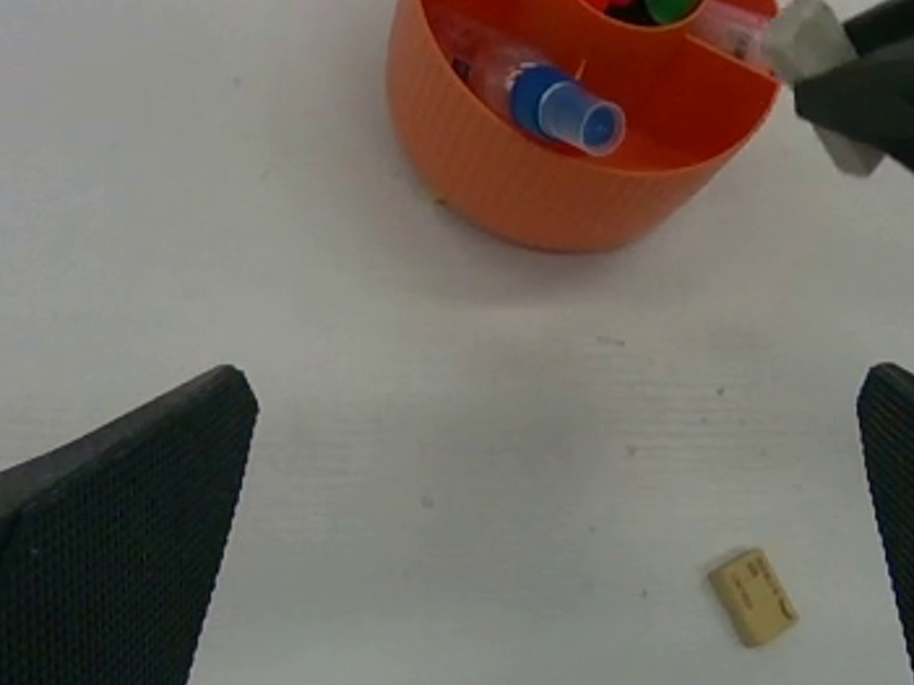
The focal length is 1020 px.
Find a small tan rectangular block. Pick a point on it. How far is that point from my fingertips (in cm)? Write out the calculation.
Where the fingertips would meet: at (543, 444), depth ≈ 14.8 cm
Small tan rectangular block: at (759, 608), depth ≈ 39.7 cm
Ahead = object depth - fingertip depth = 39.7 - 14.8 = 24.9 cm
Right of the fingertips ≈ 7.1 cm
Down from the fingertips ≈ 10.6 cm
Straight-line distance = √(ahead² + right² + down²) = √(24.9² + 7.1² + 10.6²) = 28.0 cm
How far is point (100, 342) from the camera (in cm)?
36.3
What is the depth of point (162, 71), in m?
0.41
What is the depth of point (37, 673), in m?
0.09
